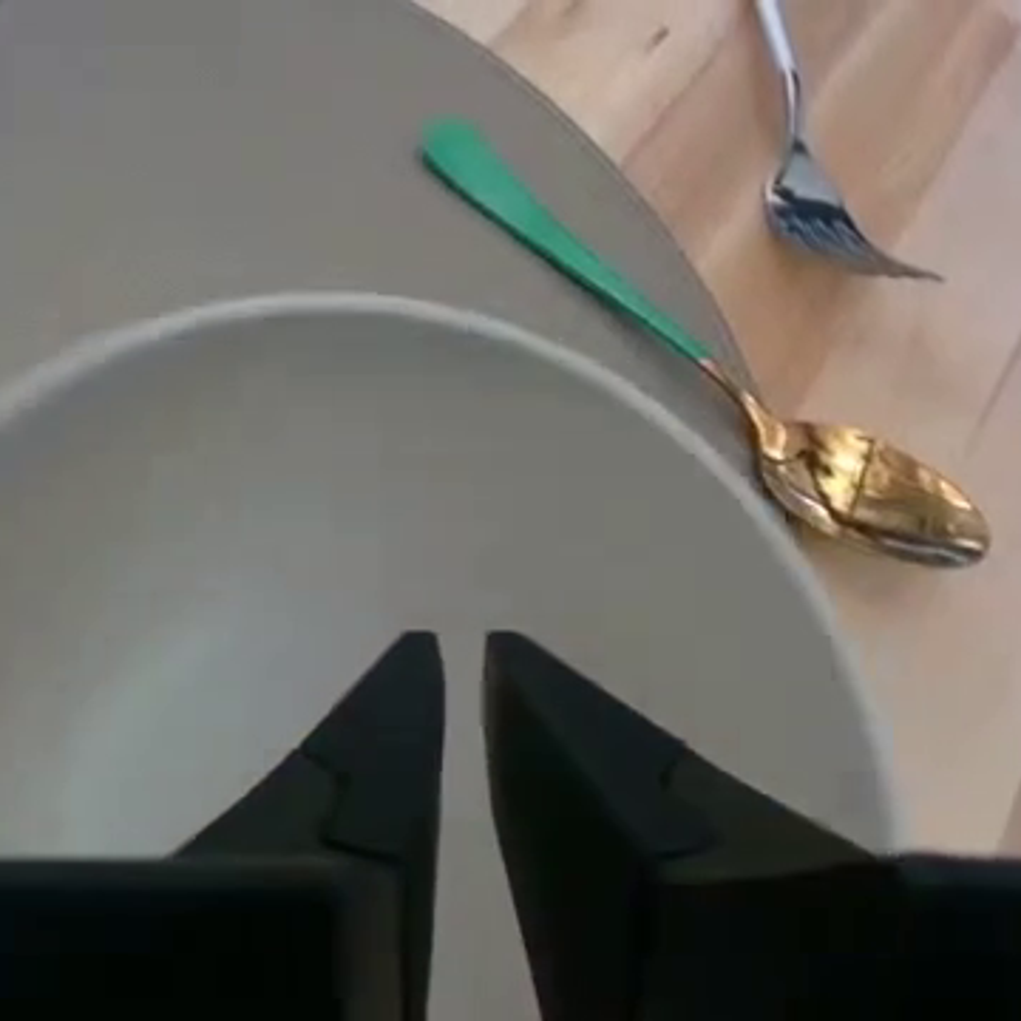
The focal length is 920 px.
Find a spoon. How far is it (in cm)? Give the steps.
Location: (846, 480)
Edges: (431, 169), (960, 565)
Apparent span = sqrt((960 - 431)^2 + (565 - 169)^2) = 661 px
True span ≈ 16.5 cm
Distance = focal length * true span / apparent span = 920 * 16.5 / 661 = 23.0 cm
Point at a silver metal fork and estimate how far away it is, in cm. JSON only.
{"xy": [809, 216], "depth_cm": 26.4}
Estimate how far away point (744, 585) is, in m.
0.15
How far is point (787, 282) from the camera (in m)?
0.26
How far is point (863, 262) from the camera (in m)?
0.26
